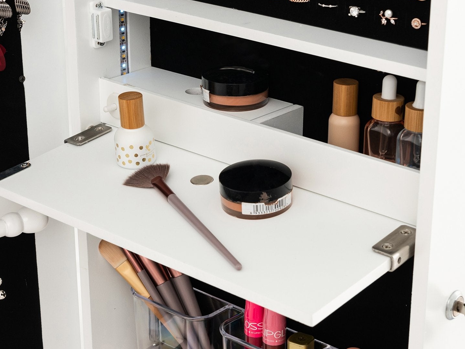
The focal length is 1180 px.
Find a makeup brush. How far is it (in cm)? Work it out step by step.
Position in the image: (158, 182)
Edges: (141, 168), (241, 267)
Apparent span = sqrt((241 - 141)^2 + (267 - 168)^2) = 141 px
Real span ≈ 12.9 cm
Depth = focal length * real span / apparent span = 1180 * 12.9 / 141 = 108.0 cm
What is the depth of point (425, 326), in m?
0.995
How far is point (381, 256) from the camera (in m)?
0.974
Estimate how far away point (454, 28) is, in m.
0.910
